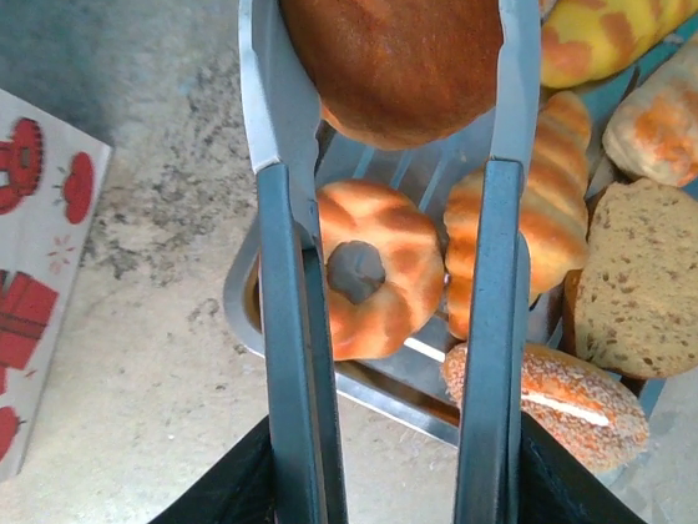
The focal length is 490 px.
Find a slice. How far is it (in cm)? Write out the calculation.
Pixel: (645, 280)
Opposite edges: (620, 373), (686, 194)
Size in the image = √((686 − 620)² + (373 − 194)²) = 191 px
Physical size ≈ 10.7 cm
Distance from the camera = focal length × physical size ÷ size in the image = 490 × 10.7 ÷ 191 = 27.5 cm
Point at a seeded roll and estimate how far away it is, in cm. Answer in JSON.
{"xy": [551, 399], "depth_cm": 24.1}
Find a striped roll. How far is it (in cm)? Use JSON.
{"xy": [545, 212], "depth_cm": 24.8}
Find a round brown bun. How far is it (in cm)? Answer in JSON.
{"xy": [395, 49], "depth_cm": 12.1}
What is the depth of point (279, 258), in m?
0.090
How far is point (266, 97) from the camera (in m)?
0.102
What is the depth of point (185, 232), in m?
0.301
